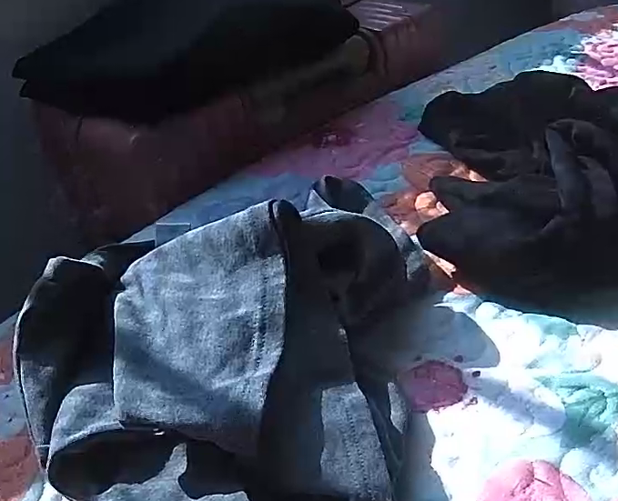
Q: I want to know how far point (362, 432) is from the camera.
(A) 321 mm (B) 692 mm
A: (A)
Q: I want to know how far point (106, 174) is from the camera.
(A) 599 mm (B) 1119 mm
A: (A)
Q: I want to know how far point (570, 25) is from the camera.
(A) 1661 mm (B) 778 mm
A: (B)
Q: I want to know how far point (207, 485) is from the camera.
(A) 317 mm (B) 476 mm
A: (A)
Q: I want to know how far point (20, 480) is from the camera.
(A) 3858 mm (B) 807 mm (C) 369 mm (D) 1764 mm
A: (C)
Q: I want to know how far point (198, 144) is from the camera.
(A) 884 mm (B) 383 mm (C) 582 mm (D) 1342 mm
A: (C)
